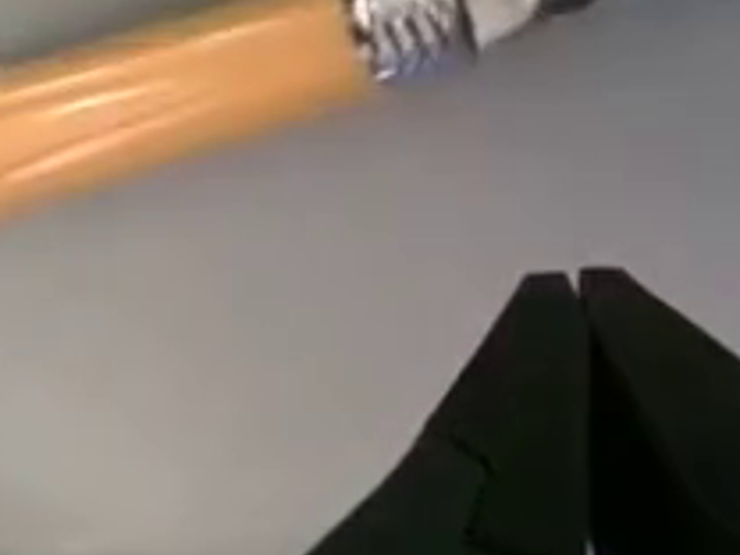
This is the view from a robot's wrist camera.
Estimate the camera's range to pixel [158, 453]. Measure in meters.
0.18
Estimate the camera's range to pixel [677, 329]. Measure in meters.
0.09
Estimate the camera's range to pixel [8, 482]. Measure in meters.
0.19
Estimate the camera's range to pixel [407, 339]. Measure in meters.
0.14
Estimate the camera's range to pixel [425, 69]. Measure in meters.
0.12
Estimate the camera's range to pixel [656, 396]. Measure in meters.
0.08
